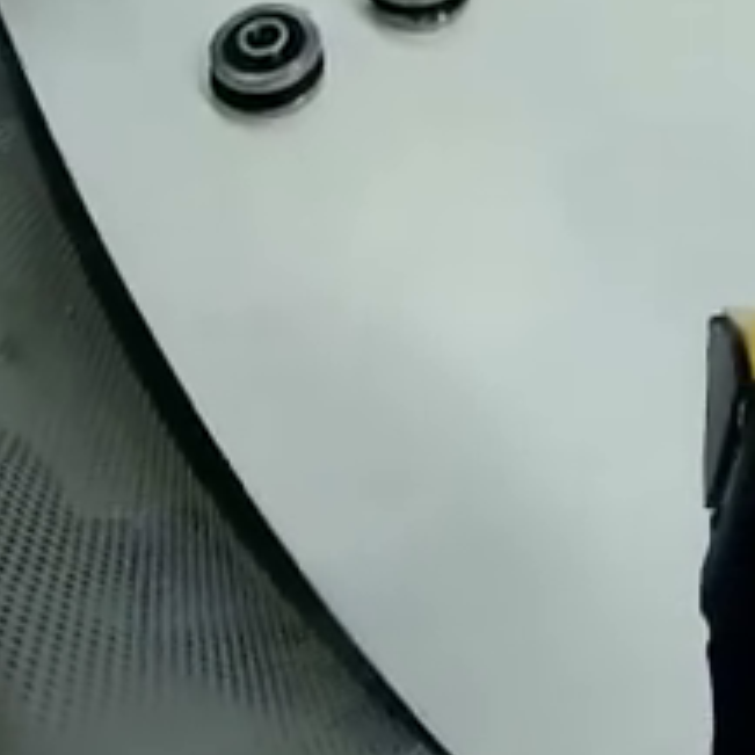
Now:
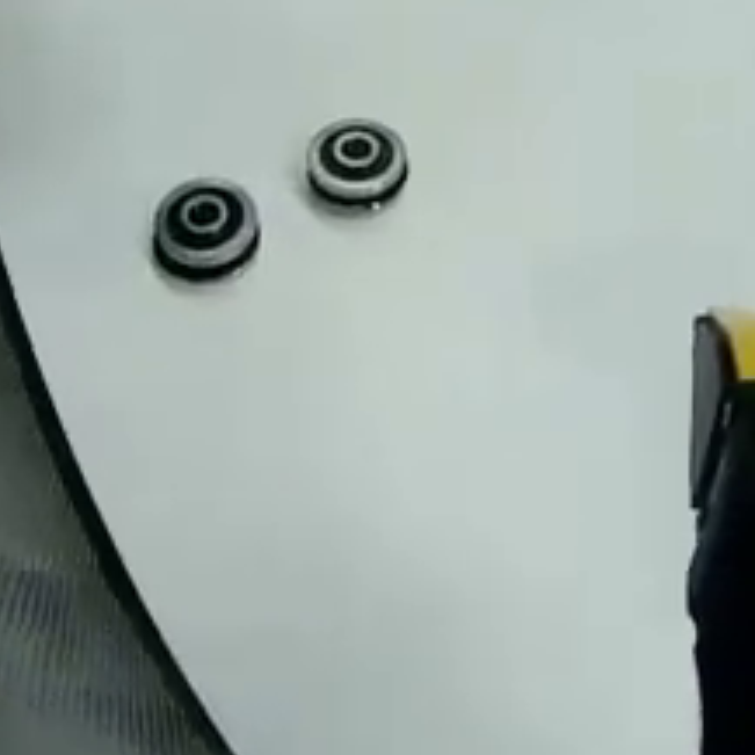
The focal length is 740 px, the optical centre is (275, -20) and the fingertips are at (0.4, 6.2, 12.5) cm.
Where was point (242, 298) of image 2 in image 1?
[307, 126]
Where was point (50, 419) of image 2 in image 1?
[116, 296]
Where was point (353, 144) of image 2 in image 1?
out of view
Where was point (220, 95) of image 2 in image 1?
out of view
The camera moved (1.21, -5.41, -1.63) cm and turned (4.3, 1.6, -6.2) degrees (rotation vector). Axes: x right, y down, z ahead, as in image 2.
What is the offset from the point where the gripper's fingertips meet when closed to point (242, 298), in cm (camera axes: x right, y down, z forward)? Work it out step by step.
Match in image 1: (307, 126)
Lens distortion: too large to triangulate
Estimated depth ≈ 27.5 cm
Right of the camera ≈ -1.3 cm
Down from the camera ≈ 12.7 cm
From the fingertips = (right, down, depth) - fingertips = (-1.3, 12.7, 27.5) - (0.4, 6.2, 12.5) = (-1.7, 6.5, 15.0) cm
If I closed now, would that point be between the fingertips? no
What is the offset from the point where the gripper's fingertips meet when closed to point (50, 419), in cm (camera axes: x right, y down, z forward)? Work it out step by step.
Match in image 1: (116, 296)
Lens distortion: too large to triangulate
Estimated depth ≈ 25.5 cm
Right of the camera ≈ -9.2 cm
Down from the camera ≈ 18.0 cm
From the fingertips = (right, down, depth) - fingertips = (-9.2, 18.0, 25.5) - (0.4, 6.2, 12.5) = (-9.6, 11.8, 13.0) cm
If I closed now, would that point be between the fingertips? no
